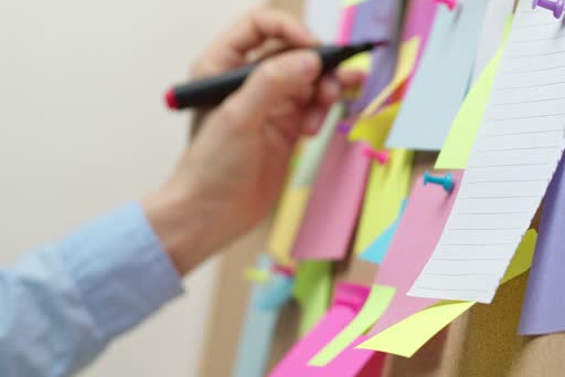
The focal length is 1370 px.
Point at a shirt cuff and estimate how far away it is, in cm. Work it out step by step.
Location: (120, 269)
Edge pixels: (99, 218), (140, 320)
Size in the image = √((140 − 99)² + (320 − 218)²) = 110 px
Real size ≈ 7.1 cm
Distance = focal length × real size / size in the image = 1370 × 7.1 / 110 = 88.4 cm
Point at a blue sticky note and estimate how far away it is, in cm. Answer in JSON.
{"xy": [443, 72], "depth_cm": 70.4}
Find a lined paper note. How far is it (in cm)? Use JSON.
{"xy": [513, 147], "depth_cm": 57.5}
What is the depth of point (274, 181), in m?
0.978
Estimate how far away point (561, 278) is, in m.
0.549
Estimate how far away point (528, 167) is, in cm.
56.3
